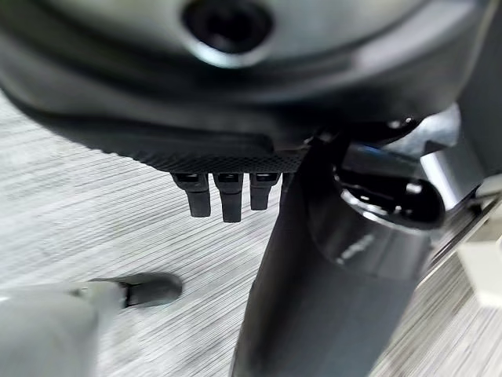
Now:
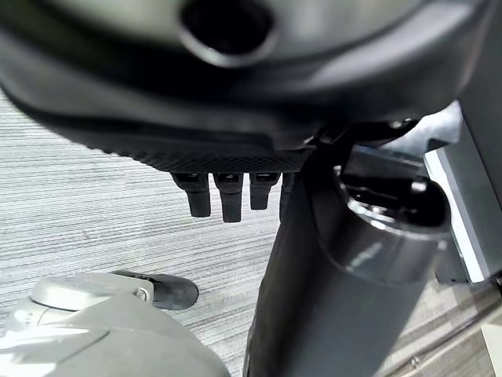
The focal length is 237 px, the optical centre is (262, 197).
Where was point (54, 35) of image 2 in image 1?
on the gripper
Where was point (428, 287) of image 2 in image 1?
hidden
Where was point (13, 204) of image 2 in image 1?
out of view
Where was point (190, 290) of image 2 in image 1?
[172, 282]
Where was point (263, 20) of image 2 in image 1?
on the gripper
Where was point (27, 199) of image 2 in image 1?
out of view
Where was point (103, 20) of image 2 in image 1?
on the gripper
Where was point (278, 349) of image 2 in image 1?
on the gripper
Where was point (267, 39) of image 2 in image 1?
on the gripper
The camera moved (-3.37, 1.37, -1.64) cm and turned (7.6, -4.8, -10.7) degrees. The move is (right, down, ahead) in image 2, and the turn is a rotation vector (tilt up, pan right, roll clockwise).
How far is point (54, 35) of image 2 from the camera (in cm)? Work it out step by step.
Same point in image 1: it moves with the camera, so can't triangulate
Depth ~ 4.4 cm
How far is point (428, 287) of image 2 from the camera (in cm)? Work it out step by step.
Same point in image 1: hidden, so can't triangulate
Depth ~ 79.3 cm
